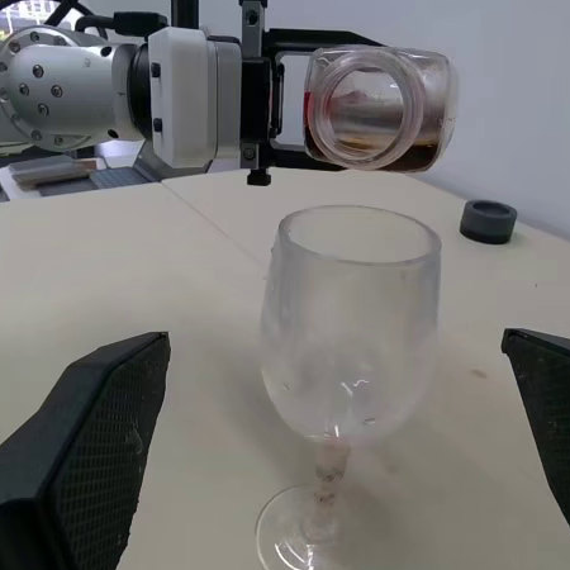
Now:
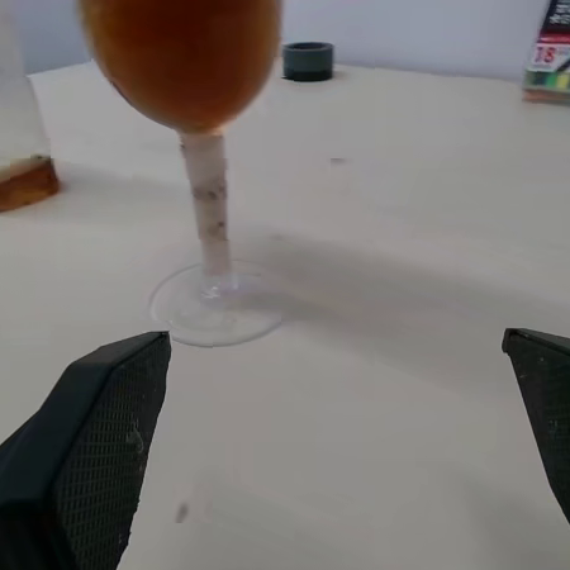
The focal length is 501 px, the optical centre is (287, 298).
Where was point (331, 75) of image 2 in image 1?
[508, 239]
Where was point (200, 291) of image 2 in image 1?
[306, 517]
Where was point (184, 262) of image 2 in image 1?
[302, 470]
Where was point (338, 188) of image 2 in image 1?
[471, 417]
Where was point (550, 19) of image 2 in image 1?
out of view
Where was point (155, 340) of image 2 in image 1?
on the gripper
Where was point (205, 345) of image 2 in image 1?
out of view
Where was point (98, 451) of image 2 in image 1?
on the gripper
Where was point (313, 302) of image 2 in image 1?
out of view
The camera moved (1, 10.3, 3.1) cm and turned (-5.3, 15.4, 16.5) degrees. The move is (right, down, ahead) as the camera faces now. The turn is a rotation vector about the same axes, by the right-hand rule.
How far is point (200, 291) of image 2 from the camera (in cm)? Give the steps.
Same point in image 1: (306, 517)
Lens distortion: small
Corrected for the turn = (306, 517) rotated by (5.3, -15.4, -16.5) degrees = (227, 471)
Shift in y = 471 - 291 = 180 px
Pixels from centre = 471 - 298 = 173 px
Depth = (focal length × move down - pixels from centre × move ahead) / shift = (501 × 10.3 - 173 × 3.1) / 180 = (5160.3 - 536.3) / 180 = 4624 / 180 = 25.7 cm
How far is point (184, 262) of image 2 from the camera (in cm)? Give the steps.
Same point in image 1: (302, 470)
Lens distortion: small
Corrected for the turn = (302, 470) rotated by (5.3, -15.4, -16.5) degrees = (210, 430)
Shift in y = 430 - 262 = 168 px
Pixels from centre = 430 - 298 = 132 px
Depth = (focal length × move down - pixels from centre × move ahead) / shift = (501 × 10.3 - 132 × 3.1) / 168 = (5160.3 - 409.2) / 168 = 4751.1 / 168 = 28.3 cm
